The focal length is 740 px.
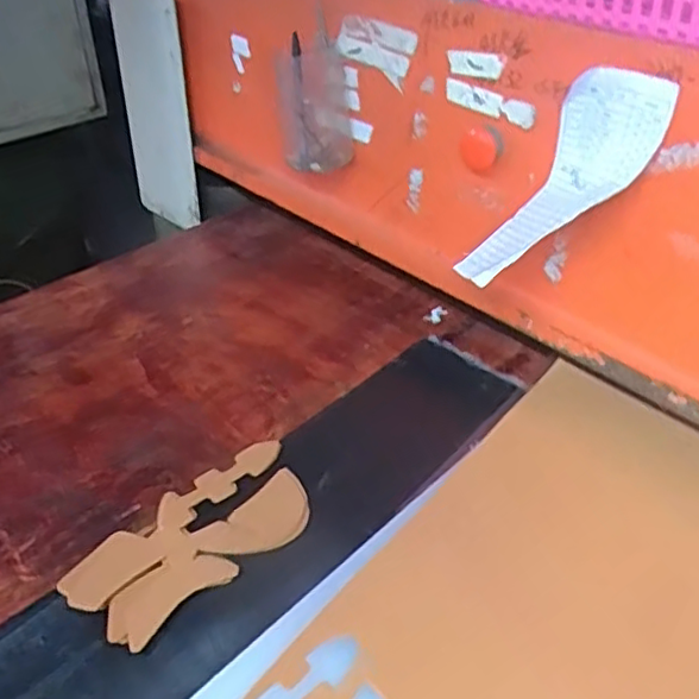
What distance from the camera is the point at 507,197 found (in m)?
0.672

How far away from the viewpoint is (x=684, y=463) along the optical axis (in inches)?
23.76

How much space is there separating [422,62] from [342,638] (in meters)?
0.498

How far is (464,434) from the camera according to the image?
653 millimetres

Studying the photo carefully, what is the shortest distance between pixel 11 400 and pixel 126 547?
0.256m

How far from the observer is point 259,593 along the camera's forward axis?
55.5 centimetres

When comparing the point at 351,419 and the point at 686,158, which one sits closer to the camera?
the point at 686,158

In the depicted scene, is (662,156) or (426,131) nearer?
(662,156)

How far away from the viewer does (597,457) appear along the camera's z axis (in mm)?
625

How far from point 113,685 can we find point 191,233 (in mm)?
648

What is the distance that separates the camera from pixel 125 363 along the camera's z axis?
2.610 ft

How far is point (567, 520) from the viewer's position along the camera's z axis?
576mm

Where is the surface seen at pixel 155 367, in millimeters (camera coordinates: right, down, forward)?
(-207, 20, 791)

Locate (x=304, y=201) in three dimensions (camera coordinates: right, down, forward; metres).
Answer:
(-0.052, -0.171, 0.859)

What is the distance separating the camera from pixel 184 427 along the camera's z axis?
718 millimetres

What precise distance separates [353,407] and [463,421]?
113 millimetres

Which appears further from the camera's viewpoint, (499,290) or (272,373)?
(272,373)

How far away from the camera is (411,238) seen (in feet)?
2.595

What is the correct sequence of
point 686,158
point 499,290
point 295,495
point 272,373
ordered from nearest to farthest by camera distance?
point 686,158 → point 295,495 → point 499,290 → point 272,373

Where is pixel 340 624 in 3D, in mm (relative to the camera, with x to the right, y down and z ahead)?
(-6, 190, 513)

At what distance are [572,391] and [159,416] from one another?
397mm

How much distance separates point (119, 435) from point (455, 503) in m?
0.330

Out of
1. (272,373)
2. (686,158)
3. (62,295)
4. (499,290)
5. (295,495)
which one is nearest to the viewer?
(686,158)
